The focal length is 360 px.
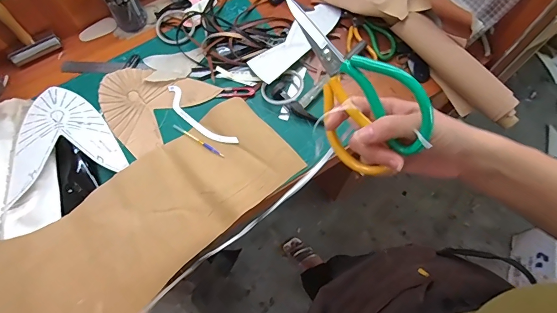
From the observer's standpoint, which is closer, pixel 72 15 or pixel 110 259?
pixel 110 259

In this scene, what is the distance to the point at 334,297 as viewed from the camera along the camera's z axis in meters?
0.581

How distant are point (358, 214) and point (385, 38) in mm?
755

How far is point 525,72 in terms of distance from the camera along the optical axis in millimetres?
1545

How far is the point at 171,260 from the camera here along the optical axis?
644 mm

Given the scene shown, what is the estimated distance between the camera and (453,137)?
326 mm

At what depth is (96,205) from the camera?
662 millimetres

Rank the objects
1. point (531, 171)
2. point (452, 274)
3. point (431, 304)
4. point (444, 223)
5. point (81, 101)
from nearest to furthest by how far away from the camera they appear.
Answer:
point (531, 171) → point (431, 304) → point (452, 274) → point (81, 101) → point (444, 223)

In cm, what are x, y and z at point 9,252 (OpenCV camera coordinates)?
(-42.4, 15.1, 57.3)

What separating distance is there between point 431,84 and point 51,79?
2.630 ft

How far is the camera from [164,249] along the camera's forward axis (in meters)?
0.649

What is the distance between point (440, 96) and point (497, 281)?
44.0 centimetres

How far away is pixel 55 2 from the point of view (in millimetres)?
736

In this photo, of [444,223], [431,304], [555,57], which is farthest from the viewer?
[555,57]

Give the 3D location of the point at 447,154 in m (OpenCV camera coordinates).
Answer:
(0.153, -0.002, 0.332)

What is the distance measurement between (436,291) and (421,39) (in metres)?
0.519

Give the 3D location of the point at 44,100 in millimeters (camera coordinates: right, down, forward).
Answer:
(-459, -110, 702)

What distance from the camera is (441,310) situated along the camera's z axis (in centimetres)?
38.8

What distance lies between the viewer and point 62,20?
77.0 cm

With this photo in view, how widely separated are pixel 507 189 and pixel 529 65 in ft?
5.006

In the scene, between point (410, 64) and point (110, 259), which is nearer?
point (110, 259)

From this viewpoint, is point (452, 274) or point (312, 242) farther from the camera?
point (312, 242)

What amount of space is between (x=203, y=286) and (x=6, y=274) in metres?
0.747
